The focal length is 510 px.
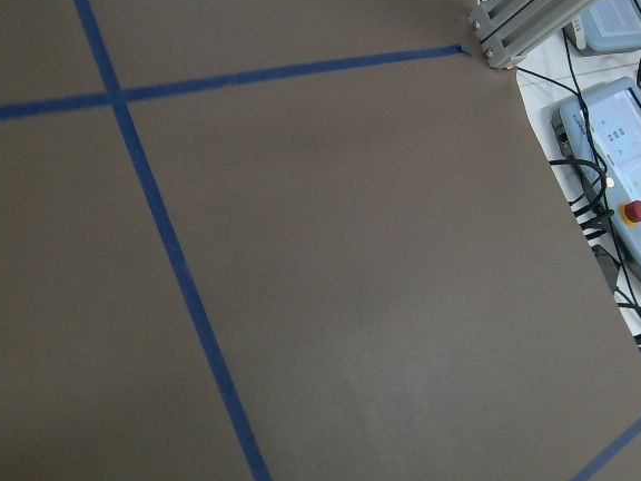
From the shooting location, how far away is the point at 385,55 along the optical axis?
49.9 centimetres

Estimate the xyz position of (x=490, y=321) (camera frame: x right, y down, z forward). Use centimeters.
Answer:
(13.9, 6.6, 42.4)

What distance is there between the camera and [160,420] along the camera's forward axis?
30.9 cm

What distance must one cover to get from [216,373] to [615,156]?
63.1 centimetres

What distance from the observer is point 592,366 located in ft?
1.454

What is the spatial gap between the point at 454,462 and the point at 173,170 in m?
0.290

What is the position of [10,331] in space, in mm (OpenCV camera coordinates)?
(-181, 53, 298)

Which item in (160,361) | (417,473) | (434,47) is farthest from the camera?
(434,47)

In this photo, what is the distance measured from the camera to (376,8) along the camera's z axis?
1.708 ft

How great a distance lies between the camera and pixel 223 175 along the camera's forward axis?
0.387 metres

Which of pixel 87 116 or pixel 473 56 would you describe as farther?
pixel 473 56

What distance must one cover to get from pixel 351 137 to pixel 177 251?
0.601ft

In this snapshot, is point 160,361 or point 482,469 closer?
point 160,361

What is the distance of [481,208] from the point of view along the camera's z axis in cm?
46.8

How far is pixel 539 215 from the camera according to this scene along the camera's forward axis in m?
0.491

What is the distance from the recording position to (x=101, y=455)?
29.1 cm

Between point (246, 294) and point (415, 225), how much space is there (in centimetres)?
16.0

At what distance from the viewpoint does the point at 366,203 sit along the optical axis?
42.5cm

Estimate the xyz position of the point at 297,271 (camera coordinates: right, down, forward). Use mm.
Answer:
(-17, 23, 379)

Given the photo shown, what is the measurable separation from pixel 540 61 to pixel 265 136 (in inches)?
21.28

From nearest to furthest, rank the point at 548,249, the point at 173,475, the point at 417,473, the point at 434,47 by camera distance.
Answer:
the point at 173,475, the point at 417,473, the point at 548,249, the point at 434,47

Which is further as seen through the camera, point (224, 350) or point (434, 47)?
point (434, 47)

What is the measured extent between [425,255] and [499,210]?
9.9 cm
